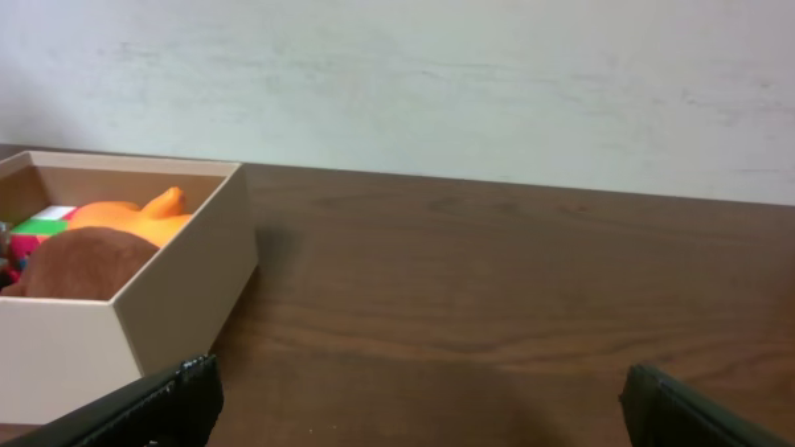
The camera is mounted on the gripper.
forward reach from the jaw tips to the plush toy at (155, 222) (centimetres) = 24.0
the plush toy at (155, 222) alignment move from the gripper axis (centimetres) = left 21.1 / down 6.0
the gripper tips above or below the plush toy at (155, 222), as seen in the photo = below
